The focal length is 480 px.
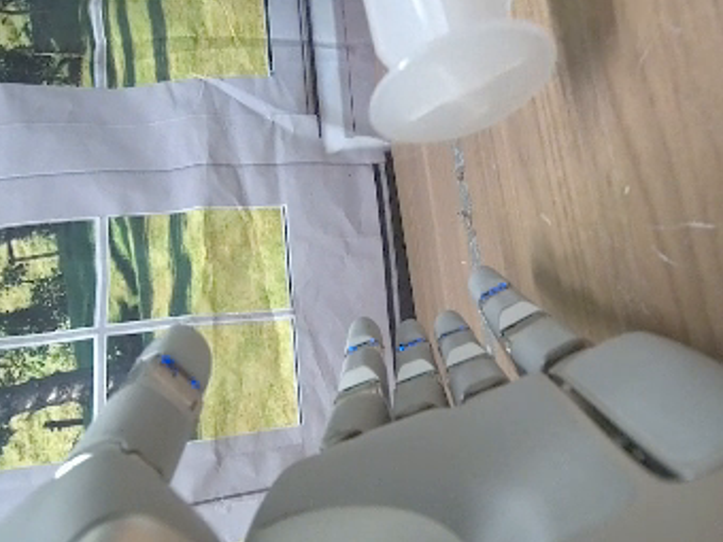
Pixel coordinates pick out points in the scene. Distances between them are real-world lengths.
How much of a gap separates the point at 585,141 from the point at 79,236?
0.527 m

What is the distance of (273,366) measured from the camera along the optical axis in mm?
519

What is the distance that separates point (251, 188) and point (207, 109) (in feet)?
0.328

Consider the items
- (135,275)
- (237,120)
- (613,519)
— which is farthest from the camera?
(237,120)

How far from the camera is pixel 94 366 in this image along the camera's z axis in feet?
1.638

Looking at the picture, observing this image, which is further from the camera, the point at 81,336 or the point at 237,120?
the point at 237,120

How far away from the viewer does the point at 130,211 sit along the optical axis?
0.541m

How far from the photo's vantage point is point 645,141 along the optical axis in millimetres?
129

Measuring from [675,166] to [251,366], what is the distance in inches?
18.07

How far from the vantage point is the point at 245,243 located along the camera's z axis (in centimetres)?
54.4

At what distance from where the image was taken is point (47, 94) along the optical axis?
0.569 m

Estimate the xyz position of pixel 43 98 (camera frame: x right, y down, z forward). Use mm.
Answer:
(-347, -173, 567)

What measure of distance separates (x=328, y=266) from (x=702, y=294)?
0.455 metres

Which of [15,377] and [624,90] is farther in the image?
[15,377]

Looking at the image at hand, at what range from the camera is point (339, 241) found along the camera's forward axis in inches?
22.00

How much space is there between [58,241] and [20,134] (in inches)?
4.68

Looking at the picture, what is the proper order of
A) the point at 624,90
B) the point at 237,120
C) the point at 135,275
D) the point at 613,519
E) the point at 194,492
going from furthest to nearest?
the point at 237,120, the point at 135,275, the point at 194,492, the point at 624,90, the point at 613,519

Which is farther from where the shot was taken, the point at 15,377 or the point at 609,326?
the point at 15,377

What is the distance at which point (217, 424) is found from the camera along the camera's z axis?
1.627 ft

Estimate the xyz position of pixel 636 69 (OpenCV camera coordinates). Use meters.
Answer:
(0.077, -0.051, 0.129)

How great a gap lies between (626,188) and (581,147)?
28 mm

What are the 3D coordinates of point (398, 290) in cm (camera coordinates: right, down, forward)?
(4.6, 2.2, 55.5)

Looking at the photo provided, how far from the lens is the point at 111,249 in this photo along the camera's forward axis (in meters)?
0.530
